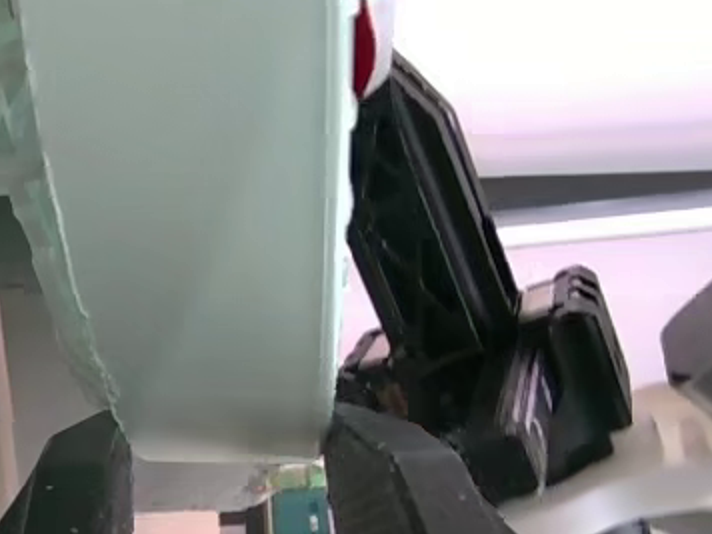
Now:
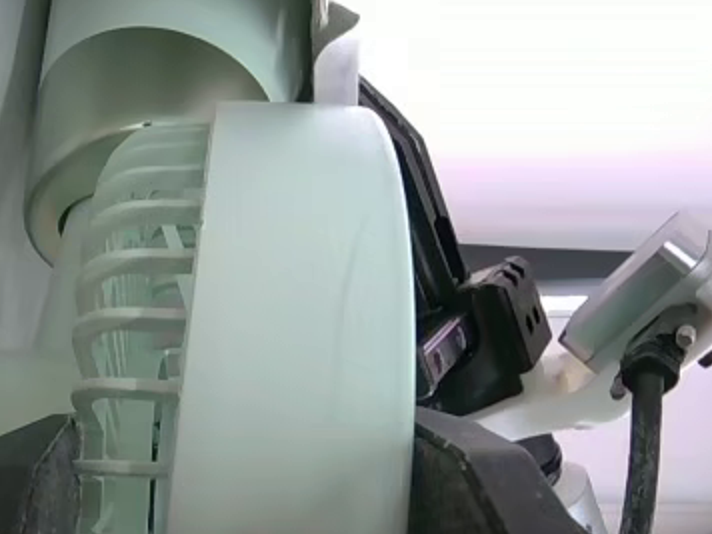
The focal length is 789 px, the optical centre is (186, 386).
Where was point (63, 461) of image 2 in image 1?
on the gripper
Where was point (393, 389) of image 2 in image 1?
moved
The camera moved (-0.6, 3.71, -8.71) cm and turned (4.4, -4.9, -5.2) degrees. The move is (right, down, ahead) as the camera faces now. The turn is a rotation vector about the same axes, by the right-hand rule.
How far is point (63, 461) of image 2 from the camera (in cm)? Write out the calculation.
Same point in image 1: it moves with the camera, so can't triangulate
Depth by eye ≈ 8.2 cm
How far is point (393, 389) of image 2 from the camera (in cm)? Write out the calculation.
Same point in image 1: it moved, so can't triangulate
Depth by eye ≈ 8.3 cm
